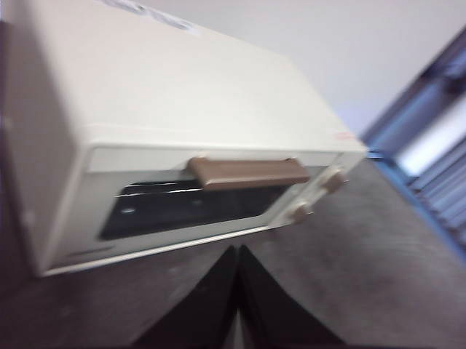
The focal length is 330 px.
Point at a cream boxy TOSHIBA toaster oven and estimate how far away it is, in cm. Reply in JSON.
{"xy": [161, 134], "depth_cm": 23.5}
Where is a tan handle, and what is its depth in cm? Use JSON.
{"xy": [215, 174], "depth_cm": 25.9}
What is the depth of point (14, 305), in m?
0.30
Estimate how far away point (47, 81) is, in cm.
23.3
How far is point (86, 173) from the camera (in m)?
0.22
